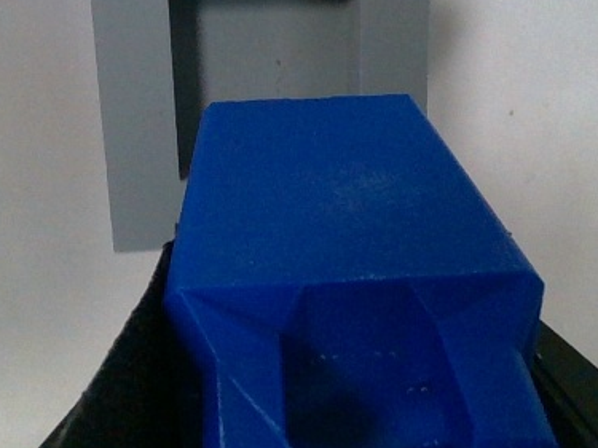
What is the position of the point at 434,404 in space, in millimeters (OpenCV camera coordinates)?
(16, 21, 77)

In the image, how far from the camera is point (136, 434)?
67 mm

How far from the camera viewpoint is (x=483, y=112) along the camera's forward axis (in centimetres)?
27.9

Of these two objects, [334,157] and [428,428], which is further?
[334,157]

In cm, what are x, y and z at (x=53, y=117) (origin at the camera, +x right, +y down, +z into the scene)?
(-9.5, -4.1, 24.0)

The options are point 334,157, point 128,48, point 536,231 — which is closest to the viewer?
point 334,157

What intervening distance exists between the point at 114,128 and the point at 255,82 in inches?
1.76

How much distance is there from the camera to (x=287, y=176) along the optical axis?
0.312 feet

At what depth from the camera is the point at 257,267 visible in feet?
0.25

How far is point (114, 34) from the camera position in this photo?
0.16 metres

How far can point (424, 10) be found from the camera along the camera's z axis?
0.18 meters

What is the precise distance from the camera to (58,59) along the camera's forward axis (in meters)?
0.23

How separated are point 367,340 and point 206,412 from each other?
0.065ft

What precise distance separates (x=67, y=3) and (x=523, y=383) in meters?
0.22

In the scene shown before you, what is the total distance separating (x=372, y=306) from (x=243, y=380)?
17 mm

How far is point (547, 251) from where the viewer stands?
1.005 feet

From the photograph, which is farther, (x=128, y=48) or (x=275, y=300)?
(x=128, y=48)

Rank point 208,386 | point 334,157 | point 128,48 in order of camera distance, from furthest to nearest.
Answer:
point 128,48 > point 334,157 > point 208,386

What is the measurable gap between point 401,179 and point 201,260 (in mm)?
33

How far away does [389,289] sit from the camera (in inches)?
2.87

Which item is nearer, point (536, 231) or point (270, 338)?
point (270, 338)

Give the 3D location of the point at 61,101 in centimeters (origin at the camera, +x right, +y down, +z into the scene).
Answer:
(-9.2, -4.8, 23.9)
